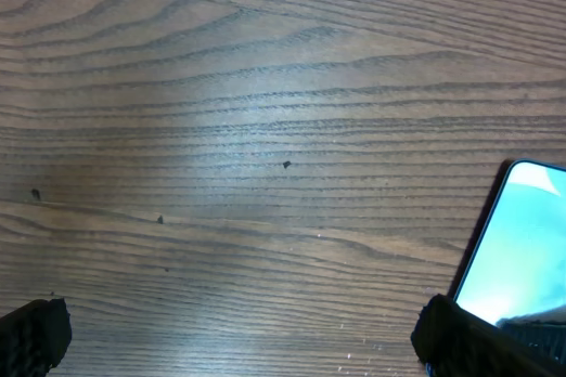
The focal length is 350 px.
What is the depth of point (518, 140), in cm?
23.1
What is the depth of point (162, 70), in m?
0.192
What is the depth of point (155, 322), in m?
0.211
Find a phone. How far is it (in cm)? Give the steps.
Pixel: (516, 281)
Opposite edges: (513, 161), (513, 319)
Span in pixels = 319 - 161 = 158 px
Physical span: about 11.0 cm
Depth = focal length * physical span / span in pixels = 350 * 11.0 / 158 = 24.4 cm
